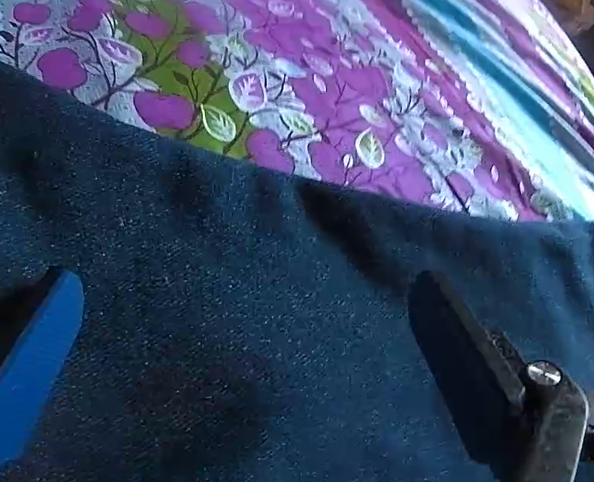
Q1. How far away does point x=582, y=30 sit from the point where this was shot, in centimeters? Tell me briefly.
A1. The z-distance from the camera to point x=582, y=30 is 104.6 centimeters.

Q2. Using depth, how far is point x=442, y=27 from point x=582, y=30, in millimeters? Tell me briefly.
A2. Taking depth into account, point x=442, y=27 and point x=582, y=30 are 1095 millimeters apart.

